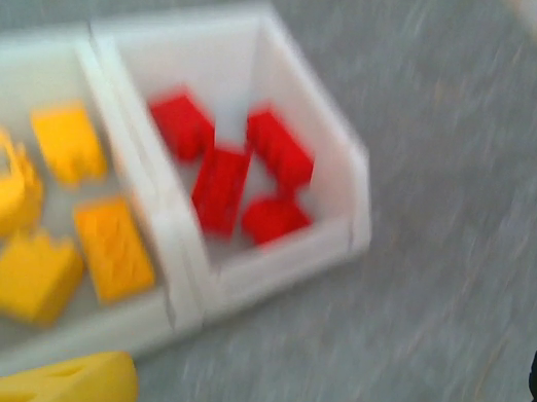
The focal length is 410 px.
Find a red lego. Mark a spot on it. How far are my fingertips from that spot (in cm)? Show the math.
Where the fingertips would meet: pixel (329, 370), depth ≈ 9.4 cm
Red lego: pixel (186, 128), depth ≈ 27.9 cm
Ahead = object depth - fingertip depth = 27.9 - 9.4 = 18.5 cm
Right of the fingertips ≈ -9.6 cm
Down from the fingertips ≈ -9.9 cm
Total distance = sqrt(ahead^2 + right^2 + down^2) = sqrt(18.5^2 + (-9.6)^2 + (-9.9)^2) = 23.1 cm
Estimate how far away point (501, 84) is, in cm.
45.6
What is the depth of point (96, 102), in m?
0.22
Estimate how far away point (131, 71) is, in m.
0.26
